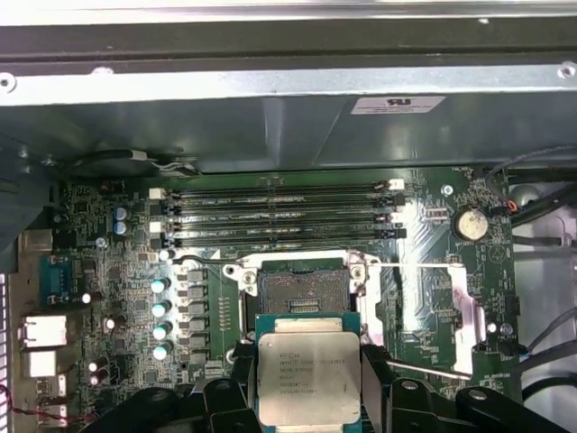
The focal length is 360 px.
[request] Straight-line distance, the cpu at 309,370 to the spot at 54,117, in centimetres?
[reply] 13.6 cm
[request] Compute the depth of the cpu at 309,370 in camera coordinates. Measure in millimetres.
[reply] 150 mm
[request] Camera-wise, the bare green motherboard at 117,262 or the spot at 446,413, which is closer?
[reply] The spot at 446,413
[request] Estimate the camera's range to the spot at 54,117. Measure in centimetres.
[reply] 12.3 cm
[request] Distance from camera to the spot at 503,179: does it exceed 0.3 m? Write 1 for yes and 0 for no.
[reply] 0
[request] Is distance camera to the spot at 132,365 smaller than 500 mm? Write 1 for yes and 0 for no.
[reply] 1
